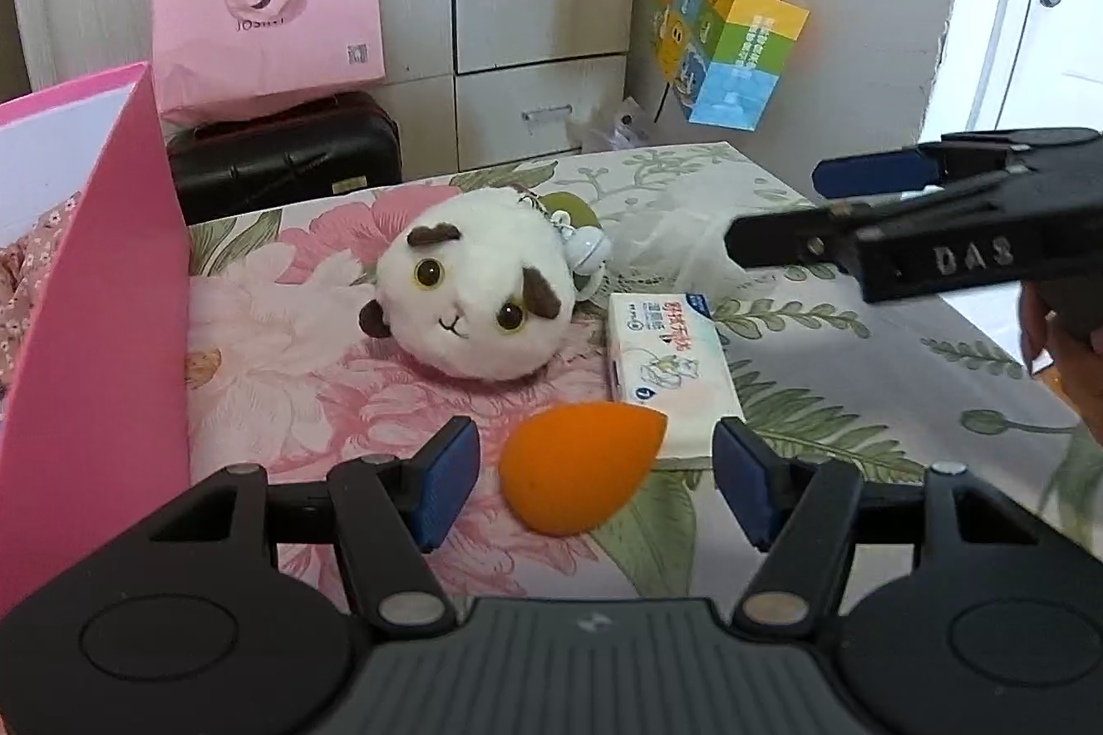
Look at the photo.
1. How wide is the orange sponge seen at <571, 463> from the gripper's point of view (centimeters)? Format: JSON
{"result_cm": 4.4}
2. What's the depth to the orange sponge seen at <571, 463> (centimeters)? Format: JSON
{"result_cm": 18.2}
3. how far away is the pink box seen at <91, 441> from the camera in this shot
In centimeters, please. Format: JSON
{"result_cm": 10.7}
